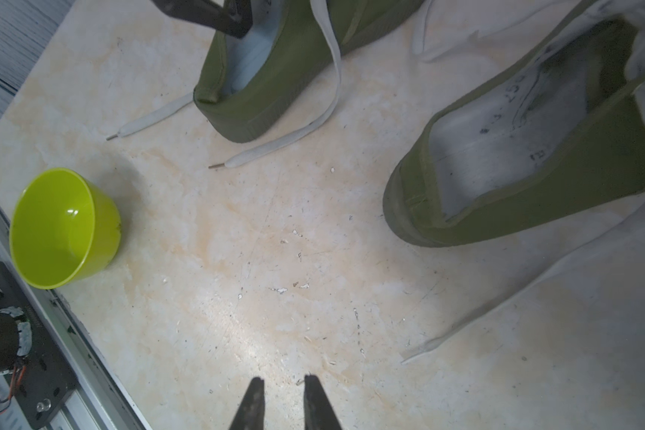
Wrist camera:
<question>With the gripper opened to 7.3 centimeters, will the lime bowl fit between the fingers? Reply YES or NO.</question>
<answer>NO</answer>
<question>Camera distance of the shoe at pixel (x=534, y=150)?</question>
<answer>18 centimeters</answer>
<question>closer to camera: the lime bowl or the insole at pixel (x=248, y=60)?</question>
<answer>The insole</answer>
